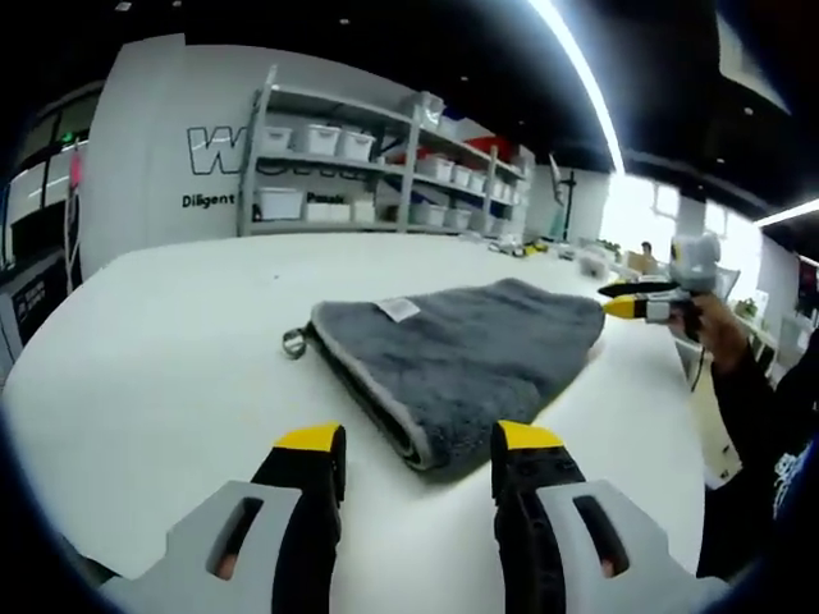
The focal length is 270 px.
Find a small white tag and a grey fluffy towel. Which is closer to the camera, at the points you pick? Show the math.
Small white tag: at (399, 310), depth ≈ 25.6 cm
Grey fluffy towel: at (484, 357), depth ≈ 20.3 cm
Compare the depths: 20.3 < 25.6
Closer to the camera: grey fluffy towel
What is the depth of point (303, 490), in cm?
6.2
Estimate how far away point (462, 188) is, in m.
3.071
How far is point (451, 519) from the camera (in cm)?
10.1
